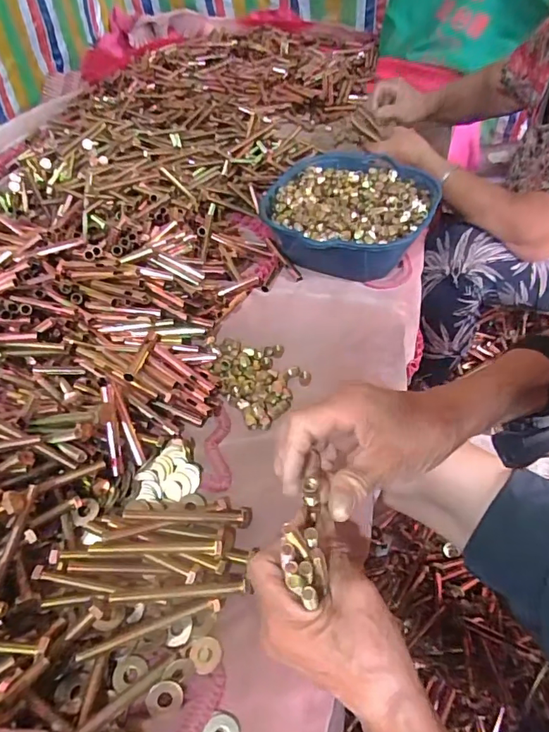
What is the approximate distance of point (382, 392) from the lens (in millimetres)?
330

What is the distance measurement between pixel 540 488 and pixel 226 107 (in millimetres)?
954

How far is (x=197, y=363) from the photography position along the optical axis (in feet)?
1.72

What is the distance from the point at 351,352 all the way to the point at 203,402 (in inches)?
7.12

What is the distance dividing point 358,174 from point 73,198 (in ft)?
1.49

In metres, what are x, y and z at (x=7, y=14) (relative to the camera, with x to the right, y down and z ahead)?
(-0.570, -0.751, 1.010)

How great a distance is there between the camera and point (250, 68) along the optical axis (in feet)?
3.78

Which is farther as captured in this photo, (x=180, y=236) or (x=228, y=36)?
(x=228, y=36)

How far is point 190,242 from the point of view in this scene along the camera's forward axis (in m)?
0.61

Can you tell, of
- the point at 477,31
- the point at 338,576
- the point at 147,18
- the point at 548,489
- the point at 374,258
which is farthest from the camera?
the point at 147,18

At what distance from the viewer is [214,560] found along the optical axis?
384 mm

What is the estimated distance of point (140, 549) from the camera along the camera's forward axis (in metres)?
0.38

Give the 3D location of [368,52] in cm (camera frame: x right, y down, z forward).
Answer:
(23.7, -79.4, 119.4)

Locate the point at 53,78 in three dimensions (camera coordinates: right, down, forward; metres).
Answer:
(-0.542, -0.706, 1.157)

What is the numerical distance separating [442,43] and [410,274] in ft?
2.77

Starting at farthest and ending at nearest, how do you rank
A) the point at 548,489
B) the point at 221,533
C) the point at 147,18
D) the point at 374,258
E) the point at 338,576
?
the point at 147,18 → the point at 374,258 → the point at 548,489 → the point at 221,533 → the point at 338,576

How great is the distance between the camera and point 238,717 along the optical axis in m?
0.33

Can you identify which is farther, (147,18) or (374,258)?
(147,18)

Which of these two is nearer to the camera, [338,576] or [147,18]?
[338,576]

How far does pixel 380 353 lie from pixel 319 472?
0.752 feet

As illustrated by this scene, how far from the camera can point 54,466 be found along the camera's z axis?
16.53 inches

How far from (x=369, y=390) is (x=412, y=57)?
1.21 meters

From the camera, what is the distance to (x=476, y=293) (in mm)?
709
